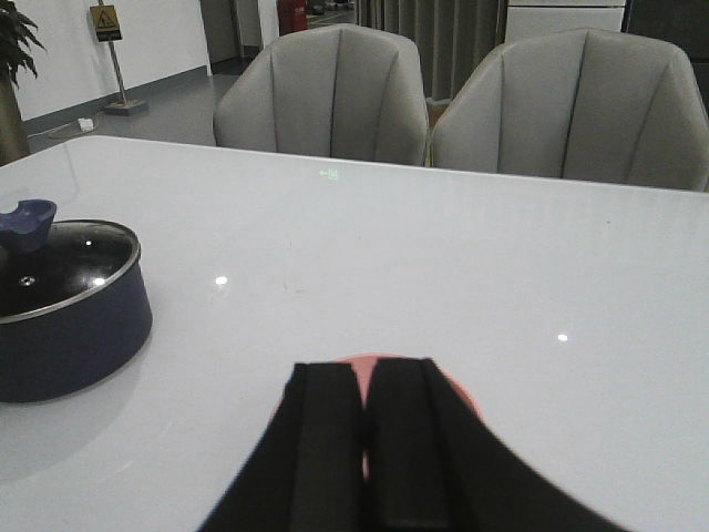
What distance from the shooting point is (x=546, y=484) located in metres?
0.075

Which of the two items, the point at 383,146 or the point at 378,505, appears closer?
the point at 378,505

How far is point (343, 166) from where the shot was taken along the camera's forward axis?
0.901 meters

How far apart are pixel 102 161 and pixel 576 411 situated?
883mm

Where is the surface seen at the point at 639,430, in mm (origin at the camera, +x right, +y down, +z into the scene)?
(203, 127, 396)

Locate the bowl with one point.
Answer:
[460, 390]

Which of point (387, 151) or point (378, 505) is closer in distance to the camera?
point (378, 505)

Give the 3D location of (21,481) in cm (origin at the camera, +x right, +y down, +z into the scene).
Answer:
(-23.5, 15.8, 38.1)

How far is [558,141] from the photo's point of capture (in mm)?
1059

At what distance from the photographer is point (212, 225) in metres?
0.728

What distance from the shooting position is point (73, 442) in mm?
410

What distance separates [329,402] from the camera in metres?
0.100

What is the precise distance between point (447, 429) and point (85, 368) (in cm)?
42.1

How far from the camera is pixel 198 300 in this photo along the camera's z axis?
1.864 ft

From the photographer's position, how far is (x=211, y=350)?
496mm

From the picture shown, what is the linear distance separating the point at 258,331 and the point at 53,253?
18.5cm

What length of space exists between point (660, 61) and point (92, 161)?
3.307 feet
